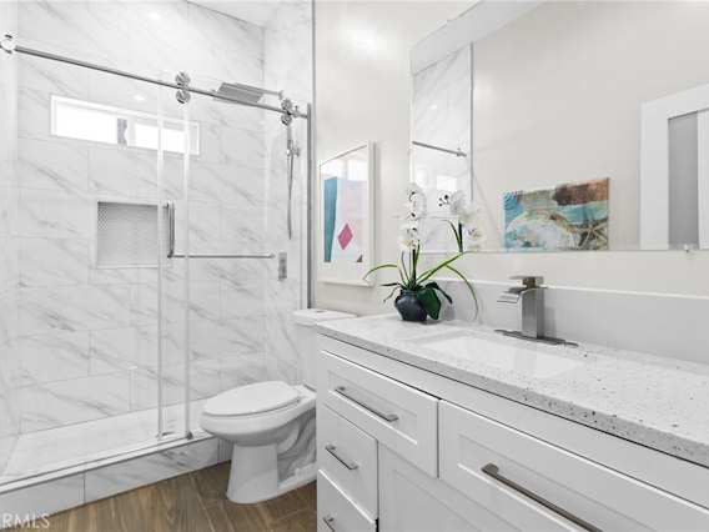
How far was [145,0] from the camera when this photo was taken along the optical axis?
8.71 ft

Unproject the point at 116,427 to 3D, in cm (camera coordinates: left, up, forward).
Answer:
(143, -97, 235)

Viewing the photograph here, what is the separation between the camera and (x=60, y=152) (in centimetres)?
241

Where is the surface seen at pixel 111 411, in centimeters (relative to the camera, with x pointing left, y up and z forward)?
(157, -94, 254)

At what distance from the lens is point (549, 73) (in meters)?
1.19

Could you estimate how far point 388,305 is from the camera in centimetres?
181

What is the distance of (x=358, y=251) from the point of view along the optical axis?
198 cm

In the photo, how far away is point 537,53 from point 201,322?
2.34 metres

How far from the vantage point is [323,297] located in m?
2.30

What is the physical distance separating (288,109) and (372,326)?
1624mm

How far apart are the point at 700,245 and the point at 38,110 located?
10.4 ft

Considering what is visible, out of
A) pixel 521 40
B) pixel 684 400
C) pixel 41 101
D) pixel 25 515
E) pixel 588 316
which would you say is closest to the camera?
pixel 684 400

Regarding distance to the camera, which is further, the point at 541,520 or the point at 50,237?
the point at 50,237

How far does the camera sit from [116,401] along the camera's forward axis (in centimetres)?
255

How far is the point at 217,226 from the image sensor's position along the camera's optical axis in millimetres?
2745

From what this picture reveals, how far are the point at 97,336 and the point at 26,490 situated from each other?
0.99 m

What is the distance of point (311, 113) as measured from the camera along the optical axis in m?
2.39

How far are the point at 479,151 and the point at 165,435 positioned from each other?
2161mm

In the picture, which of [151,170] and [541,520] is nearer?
[541,520]

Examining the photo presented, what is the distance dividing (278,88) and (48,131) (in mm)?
1466

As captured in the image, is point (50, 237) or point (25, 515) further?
point (50, 237)

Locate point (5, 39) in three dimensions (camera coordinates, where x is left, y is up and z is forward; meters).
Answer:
(1.54, 1.00, 1.74)

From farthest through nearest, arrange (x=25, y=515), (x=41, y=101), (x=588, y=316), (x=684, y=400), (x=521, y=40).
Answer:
(x=41, y=101) > (x=25, y=515) > (x=521, y=40) > (x=588, y=316) > (x=684, y=400)
